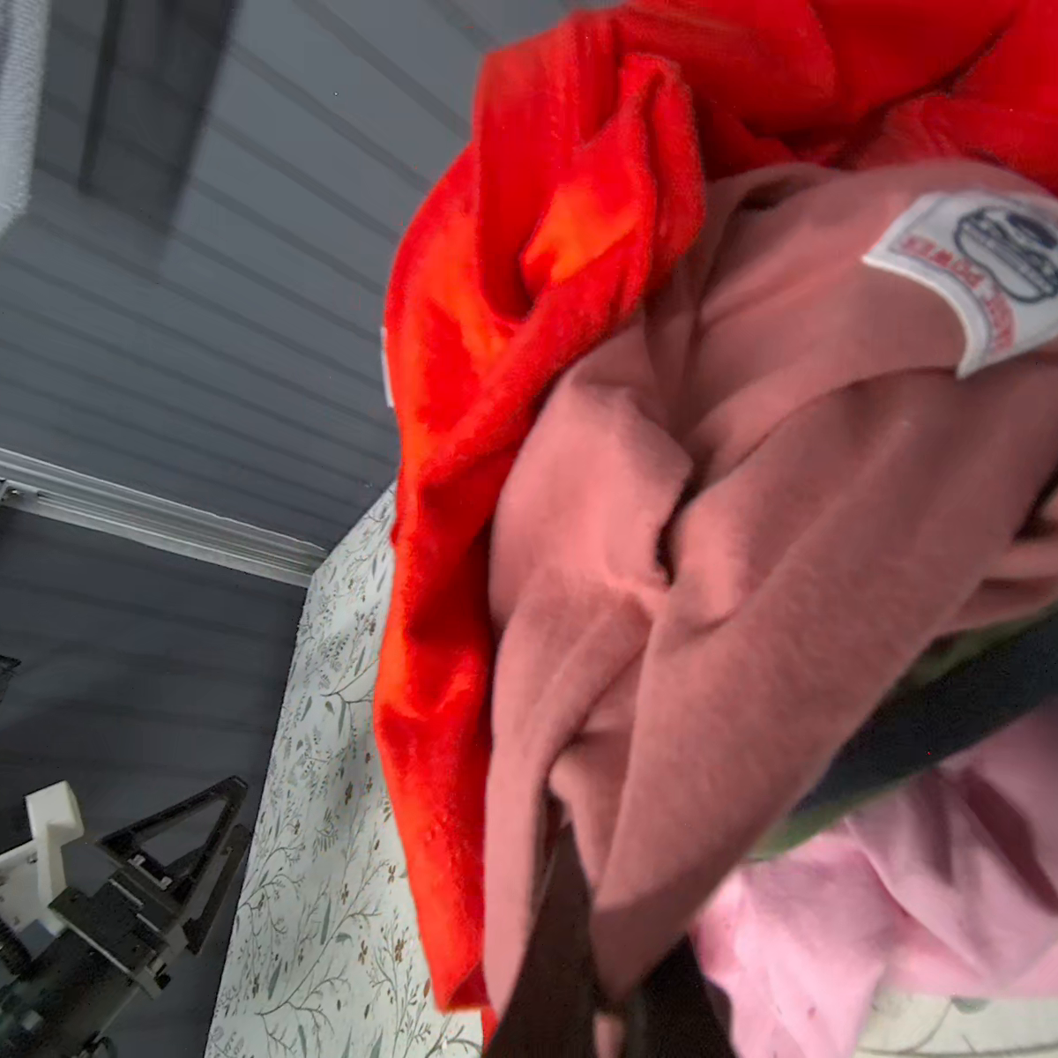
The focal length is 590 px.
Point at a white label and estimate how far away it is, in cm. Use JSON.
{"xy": [1016, 262], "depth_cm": 11.2}
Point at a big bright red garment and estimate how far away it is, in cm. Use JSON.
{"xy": [669, 93], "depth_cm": 12.5}
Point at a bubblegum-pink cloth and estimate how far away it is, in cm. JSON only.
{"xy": [1016, 879], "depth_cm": 13.9}
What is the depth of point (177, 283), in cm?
53.9
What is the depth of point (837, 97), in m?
0.154
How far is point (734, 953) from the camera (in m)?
0.198
